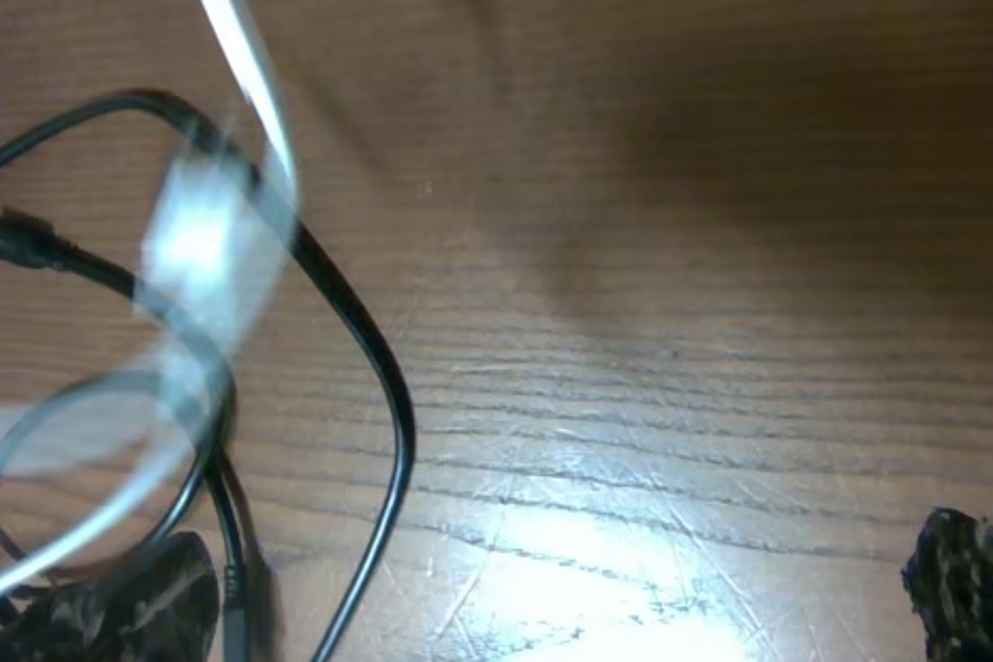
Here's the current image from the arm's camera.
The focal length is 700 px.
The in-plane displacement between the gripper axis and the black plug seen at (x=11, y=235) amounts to sixteen centimetres left and one centimetre up.
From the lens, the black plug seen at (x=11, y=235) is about twenty-one centimetres away.
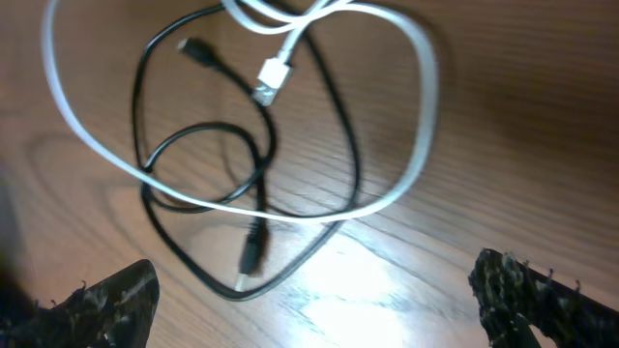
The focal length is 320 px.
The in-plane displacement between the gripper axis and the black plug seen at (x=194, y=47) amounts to eight centimetres left and six centimetres up.
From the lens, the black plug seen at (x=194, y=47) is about twenty-one centimetres away.
